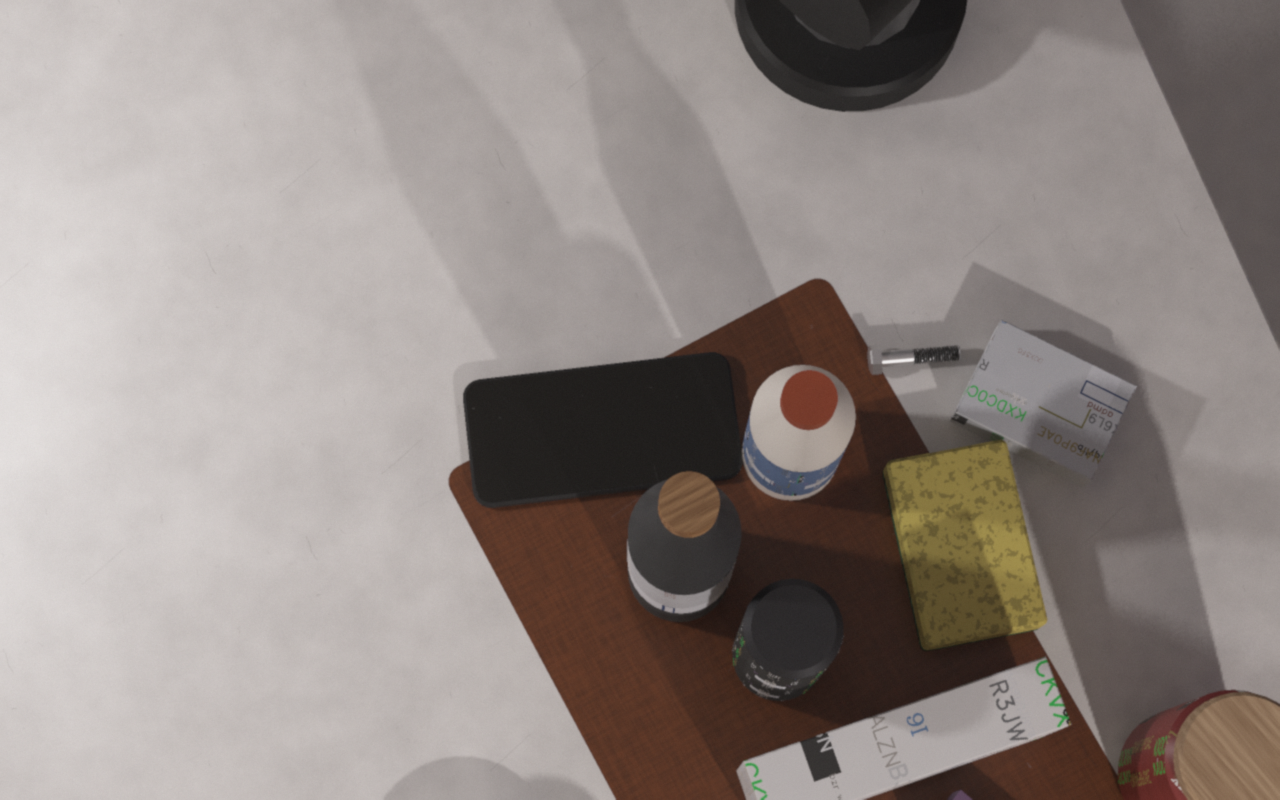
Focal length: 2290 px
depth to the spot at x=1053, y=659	1.33 metres.
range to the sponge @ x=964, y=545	1.32 metres.
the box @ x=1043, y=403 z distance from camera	1.34 metres.
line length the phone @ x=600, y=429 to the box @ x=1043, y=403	0.26 metres.
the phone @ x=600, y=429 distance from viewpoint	1.35 metres.
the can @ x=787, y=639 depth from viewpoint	1.20 metres.
